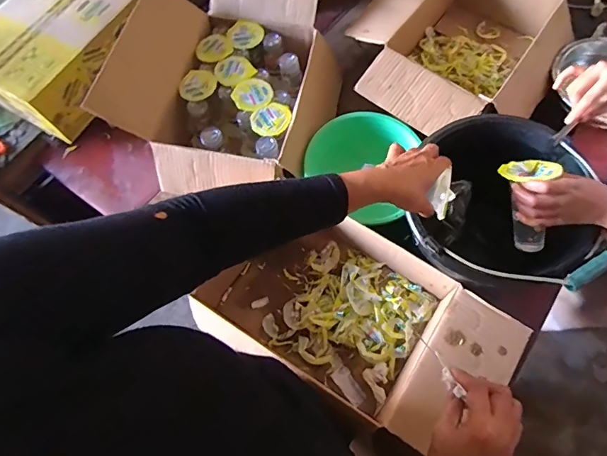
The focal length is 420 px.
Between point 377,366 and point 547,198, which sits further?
point 377,366

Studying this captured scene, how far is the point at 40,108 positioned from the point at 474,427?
89.2 centimetres

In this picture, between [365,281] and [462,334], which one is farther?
[365,281]

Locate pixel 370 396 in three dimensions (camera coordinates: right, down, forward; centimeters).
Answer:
(11.2, 27.4, 68.5)

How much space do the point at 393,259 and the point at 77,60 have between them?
0.71 meters

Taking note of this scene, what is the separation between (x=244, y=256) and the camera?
1.472 feet

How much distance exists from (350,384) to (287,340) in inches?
5.07

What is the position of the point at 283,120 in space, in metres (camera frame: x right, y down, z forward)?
(-0.035, -0.202, 0.781)

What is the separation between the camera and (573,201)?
494 millimetres

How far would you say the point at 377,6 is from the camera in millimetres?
881

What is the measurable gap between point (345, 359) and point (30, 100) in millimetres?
738

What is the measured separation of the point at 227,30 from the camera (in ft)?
2.87

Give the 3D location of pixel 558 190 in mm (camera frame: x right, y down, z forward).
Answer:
(324, -47, 498)

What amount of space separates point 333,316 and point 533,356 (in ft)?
3.23

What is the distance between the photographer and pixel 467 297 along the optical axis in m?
0.62

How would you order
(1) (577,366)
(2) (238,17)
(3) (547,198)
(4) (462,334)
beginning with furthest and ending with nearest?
(1) (577,366), (2) (238,17), (4) (462,334), (3) (547,198)

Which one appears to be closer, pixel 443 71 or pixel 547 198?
pixel 547 198

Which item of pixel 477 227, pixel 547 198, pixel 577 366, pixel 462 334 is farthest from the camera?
pixel 577 366

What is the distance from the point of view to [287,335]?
2.409 feet

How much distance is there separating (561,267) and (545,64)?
0.51 metres

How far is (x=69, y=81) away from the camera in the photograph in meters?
0.83

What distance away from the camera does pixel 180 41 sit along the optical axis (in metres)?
0.84

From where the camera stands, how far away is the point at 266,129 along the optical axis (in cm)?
78.0
